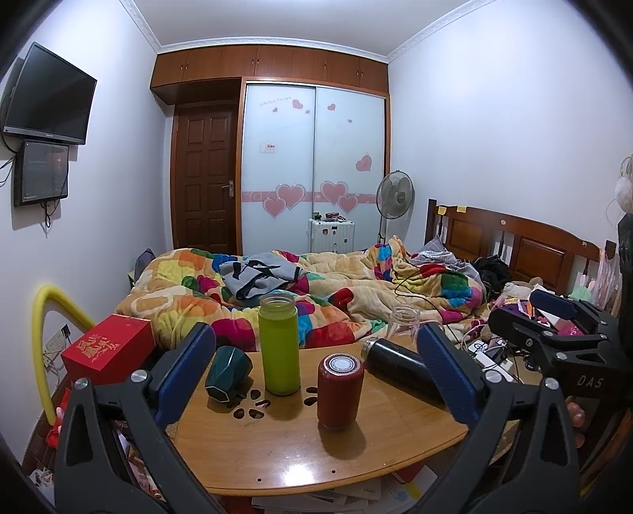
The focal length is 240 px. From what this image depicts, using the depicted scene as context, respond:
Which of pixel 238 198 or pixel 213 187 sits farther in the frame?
pixel 213 187

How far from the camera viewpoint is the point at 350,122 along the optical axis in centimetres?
224.4

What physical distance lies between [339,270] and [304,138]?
1.56 metres

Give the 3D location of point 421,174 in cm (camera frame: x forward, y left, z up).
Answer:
(193.9, -93.1, 72.7)

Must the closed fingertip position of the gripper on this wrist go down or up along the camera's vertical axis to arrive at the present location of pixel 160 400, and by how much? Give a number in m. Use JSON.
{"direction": "down", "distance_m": 0.019}

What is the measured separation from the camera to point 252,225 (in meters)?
2.33

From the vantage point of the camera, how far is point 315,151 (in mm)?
2262

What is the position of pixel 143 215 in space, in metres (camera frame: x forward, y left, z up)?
(1.981, 1.757, 0.407)

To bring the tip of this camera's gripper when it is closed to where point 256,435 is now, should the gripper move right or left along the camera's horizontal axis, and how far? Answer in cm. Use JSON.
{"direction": "left", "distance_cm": 9.3}

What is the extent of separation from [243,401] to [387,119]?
2.76 m

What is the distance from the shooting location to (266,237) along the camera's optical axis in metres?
2.39

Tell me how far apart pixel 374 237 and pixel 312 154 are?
1.10m

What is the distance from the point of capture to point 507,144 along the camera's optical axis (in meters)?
1.01

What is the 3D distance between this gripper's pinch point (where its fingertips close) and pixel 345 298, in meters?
0.77

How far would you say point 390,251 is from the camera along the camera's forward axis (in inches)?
48.48

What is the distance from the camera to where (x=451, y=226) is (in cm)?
159.4

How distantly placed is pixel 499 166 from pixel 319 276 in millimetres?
1288

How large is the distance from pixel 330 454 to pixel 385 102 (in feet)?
9.54

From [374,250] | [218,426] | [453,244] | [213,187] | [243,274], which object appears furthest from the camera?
[213,187]

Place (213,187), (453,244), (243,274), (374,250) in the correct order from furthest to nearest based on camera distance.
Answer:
(213,187), (453,244), (374,250), (243,274)

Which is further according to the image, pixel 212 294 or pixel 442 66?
pixel 442 66

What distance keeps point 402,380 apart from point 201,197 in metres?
2.90

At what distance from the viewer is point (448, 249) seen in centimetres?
164.1

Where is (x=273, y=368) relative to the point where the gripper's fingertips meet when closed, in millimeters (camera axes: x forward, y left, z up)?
(238, 72, -152)

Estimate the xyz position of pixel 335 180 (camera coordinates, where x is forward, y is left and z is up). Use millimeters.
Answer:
(2384, -188, 768)

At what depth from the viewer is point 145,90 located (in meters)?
1.51
